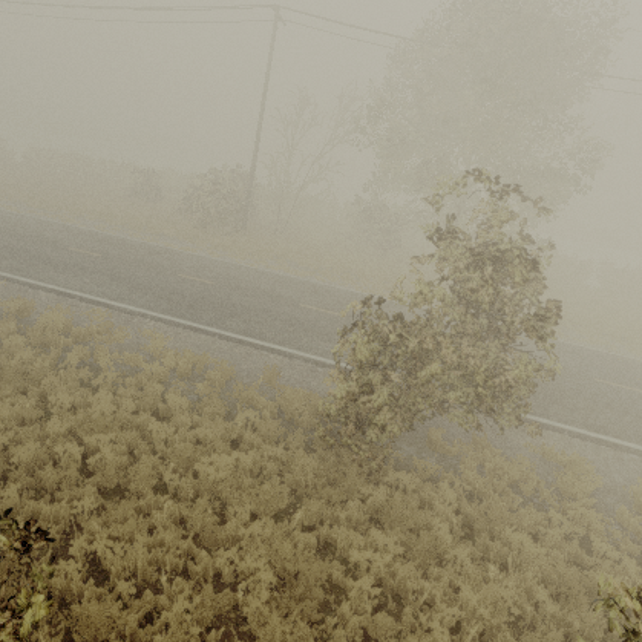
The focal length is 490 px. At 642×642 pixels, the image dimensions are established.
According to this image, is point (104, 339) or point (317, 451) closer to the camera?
point (317, 451)

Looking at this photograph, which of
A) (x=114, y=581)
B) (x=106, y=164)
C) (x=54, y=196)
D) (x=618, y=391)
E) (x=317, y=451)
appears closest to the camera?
(x=114, y=581)

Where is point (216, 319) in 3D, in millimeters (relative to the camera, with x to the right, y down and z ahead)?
(-3430, -109, 15783)

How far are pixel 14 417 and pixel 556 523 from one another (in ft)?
35.4

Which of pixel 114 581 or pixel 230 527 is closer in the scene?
pixel 114 581

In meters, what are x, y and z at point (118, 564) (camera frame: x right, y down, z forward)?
(-2.99, 3.52, 7.41)

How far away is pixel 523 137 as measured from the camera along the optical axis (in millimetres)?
21241

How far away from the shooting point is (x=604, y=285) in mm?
31190

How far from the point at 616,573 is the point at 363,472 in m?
4.54

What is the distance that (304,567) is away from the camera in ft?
25.4

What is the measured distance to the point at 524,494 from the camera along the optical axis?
1112 centimetres

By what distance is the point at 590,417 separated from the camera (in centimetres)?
1456

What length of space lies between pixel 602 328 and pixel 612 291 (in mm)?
8371

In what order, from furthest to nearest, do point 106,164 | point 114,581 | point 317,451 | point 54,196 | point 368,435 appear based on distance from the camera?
point 106,164 > point 54,196 > point 317,451 > point 368,435 > point 114,581

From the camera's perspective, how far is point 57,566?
23.0 ft

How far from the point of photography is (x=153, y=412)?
11.3 m

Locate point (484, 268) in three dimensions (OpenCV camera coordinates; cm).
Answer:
(301, -102, 933)

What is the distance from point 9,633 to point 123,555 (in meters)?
4.21

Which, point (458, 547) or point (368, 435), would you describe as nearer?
point (458, 547)

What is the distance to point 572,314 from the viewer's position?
924 inches

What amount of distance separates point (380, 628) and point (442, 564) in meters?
2.04

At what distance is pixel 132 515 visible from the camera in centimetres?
831
